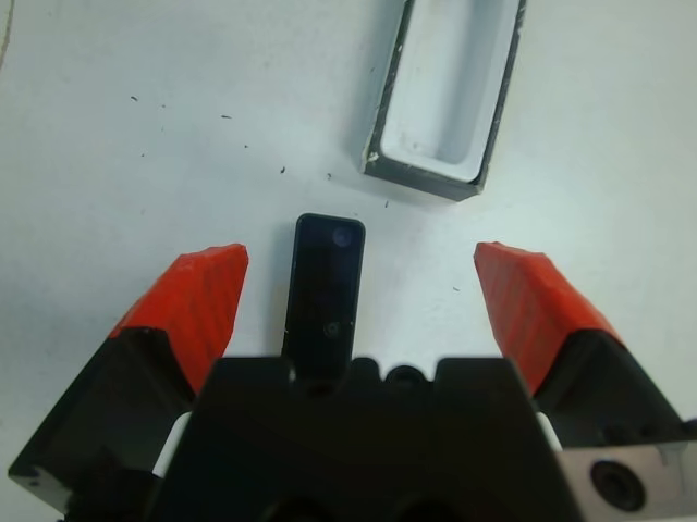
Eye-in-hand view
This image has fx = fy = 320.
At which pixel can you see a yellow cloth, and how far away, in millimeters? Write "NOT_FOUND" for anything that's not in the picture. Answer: NOT_FOUND
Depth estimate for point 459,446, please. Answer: about 47 mm
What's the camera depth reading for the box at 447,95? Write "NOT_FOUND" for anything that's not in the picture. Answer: about 145 mm
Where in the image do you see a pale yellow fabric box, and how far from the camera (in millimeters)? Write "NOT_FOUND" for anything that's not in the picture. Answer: NOT_FOUND
